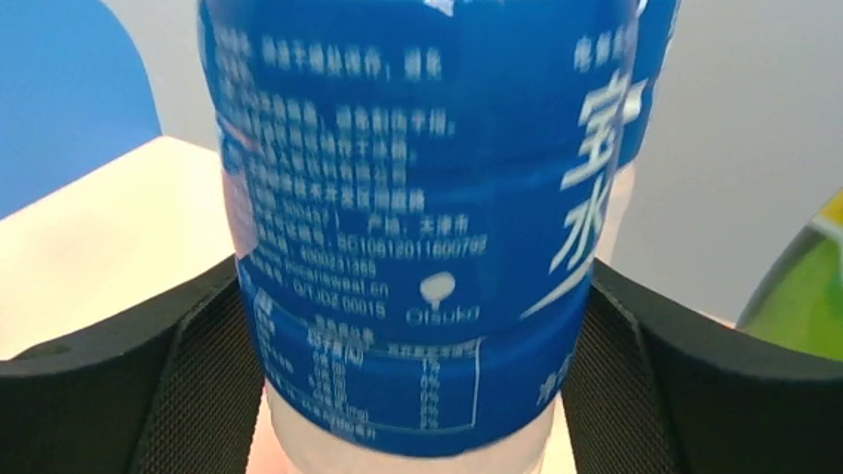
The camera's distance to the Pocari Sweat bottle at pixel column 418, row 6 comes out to 2.1 inches.
